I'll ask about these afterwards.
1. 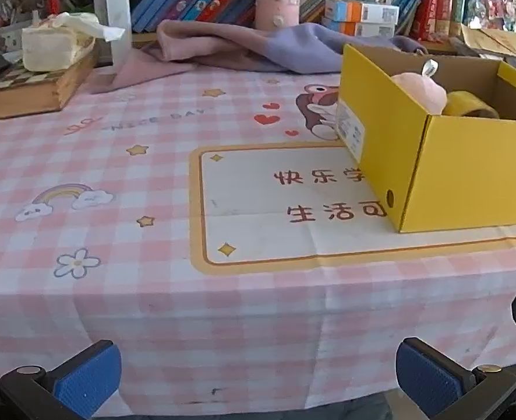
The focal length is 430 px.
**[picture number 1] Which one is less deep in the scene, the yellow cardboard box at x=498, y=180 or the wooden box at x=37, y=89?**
The yellow cardboard box

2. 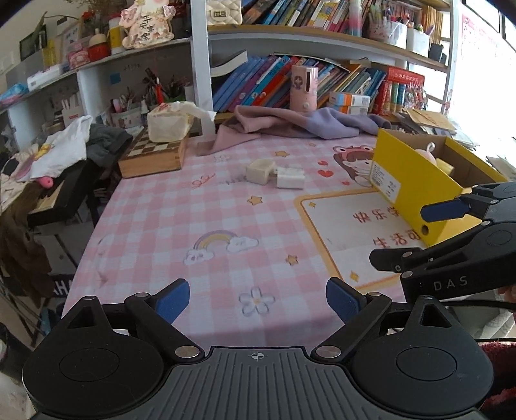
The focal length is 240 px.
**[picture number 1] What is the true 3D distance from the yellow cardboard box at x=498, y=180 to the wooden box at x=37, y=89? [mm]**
About 616 mm

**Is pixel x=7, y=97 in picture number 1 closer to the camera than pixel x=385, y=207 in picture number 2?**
No

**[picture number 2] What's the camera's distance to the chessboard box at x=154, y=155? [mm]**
About 473 mm

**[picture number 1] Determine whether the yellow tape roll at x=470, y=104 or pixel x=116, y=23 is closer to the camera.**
The yellow tape roll at x=470, y=104

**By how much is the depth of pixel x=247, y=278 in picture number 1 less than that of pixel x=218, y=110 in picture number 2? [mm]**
378 mm

